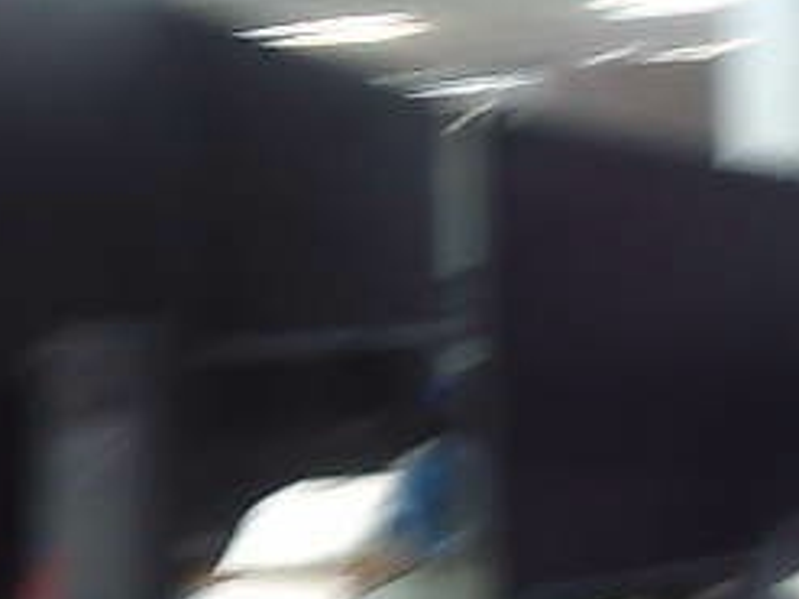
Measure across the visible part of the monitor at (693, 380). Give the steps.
Actual size ≈ 34.7 cm
Opposite edges: (693, 160), (693, 587)
Size in the image = 587 - 160 = 427 px
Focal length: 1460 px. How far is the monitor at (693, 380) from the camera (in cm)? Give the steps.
Depth = focal length × actual size / size in the image = 1460 × 34.7 / 427 = 118.6 cm
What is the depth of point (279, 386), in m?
1.090
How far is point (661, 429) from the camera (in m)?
1.158
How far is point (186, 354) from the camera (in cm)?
93.9
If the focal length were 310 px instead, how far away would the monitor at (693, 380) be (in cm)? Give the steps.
Depth = focal length × actual size / size in the image = 310 × 34.7 / 427 = 25.2 cm
